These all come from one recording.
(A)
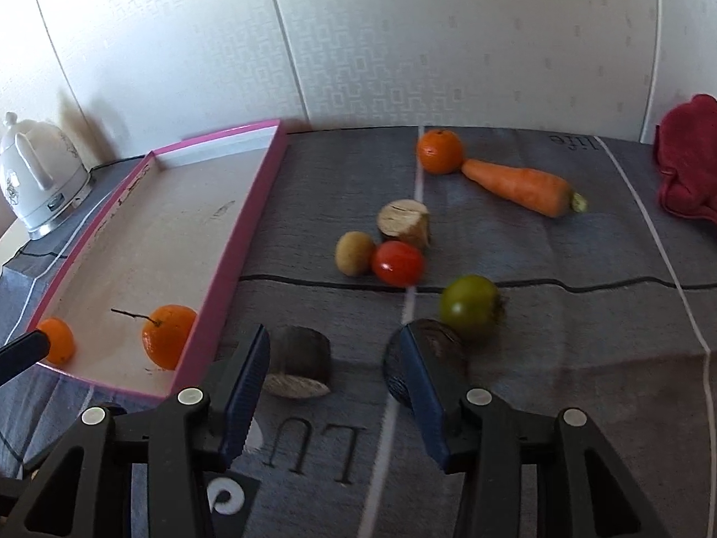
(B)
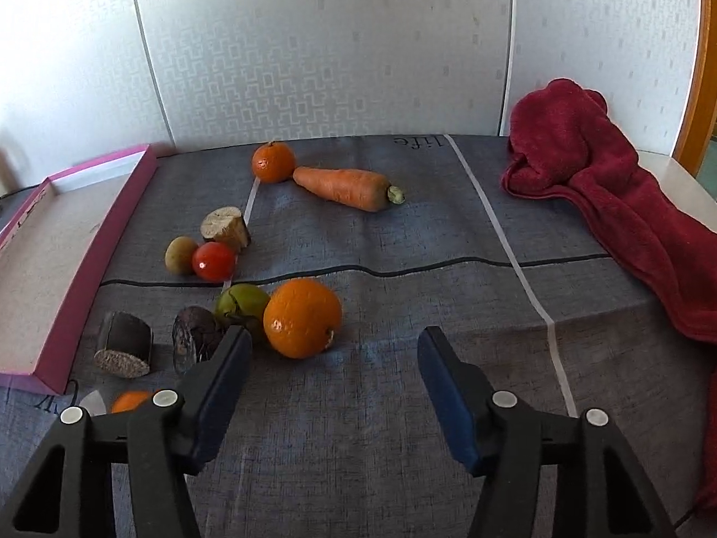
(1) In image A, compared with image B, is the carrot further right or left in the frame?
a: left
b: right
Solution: b
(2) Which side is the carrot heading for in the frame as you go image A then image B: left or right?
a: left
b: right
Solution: a
